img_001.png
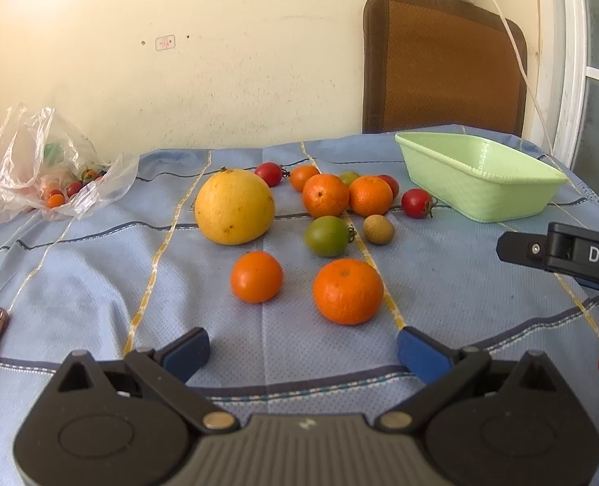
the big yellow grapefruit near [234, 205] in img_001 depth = 210 mm
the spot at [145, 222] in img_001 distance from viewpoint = 271 mm
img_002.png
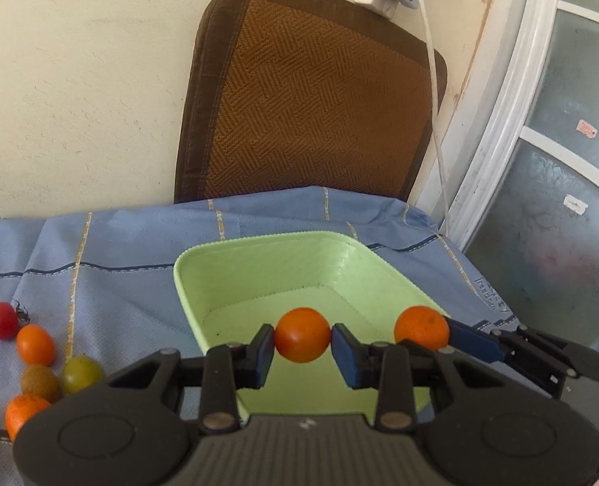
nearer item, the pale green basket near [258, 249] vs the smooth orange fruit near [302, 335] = the smooth orange fruit
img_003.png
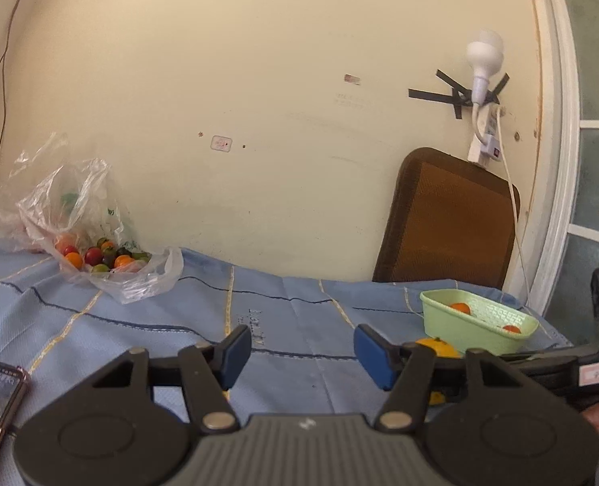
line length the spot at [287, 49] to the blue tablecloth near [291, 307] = 449 mm
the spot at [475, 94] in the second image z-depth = 422 mm
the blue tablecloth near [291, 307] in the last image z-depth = 409 mm
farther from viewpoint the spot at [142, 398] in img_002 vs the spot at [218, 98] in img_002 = the spot at [218, 98] in img_002
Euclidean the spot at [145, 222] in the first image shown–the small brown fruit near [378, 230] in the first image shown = 220 mm
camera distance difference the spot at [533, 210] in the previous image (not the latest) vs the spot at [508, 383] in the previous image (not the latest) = 308 mm
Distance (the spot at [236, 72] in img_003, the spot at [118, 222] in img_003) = 331 mm
